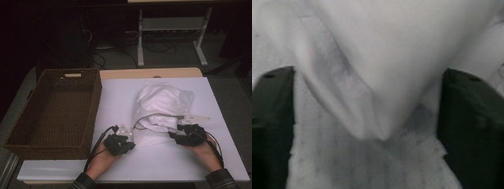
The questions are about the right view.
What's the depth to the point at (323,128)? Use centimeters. 12.0 centimeters, roughly.
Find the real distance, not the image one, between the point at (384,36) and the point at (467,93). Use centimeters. 2.7 centimeters or so.
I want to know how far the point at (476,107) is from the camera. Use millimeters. Somewhere near 79 millimeters.
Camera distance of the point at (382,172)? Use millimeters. It's roughly 108 millimeters from the lens.
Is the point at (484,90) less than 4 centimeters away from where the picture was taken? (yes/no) No
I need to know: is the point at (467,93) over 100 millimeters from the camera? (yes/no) No
